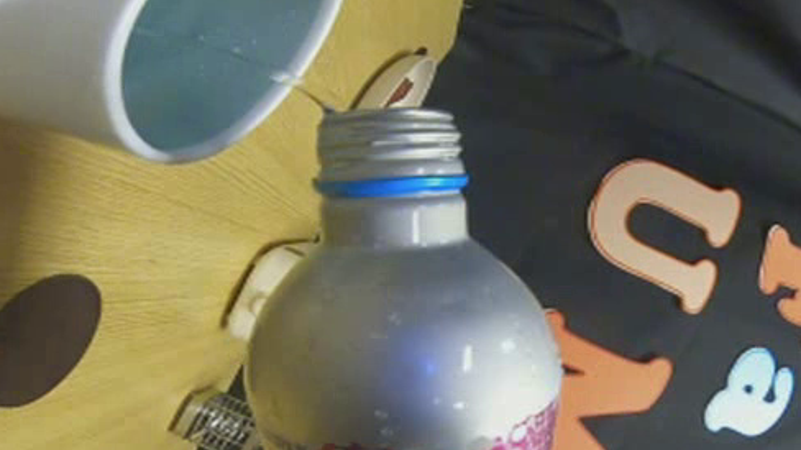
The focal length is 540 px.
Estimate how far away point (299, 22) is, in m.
0.139
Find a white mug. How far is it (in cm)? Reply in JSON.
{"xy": [114, 20], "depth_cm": 6.7}
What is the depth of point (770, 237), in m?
0.798
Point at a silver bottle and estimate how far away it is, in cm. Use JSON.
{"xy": [406, 360], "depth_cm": 8.7}
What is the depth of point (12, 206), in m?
0.188
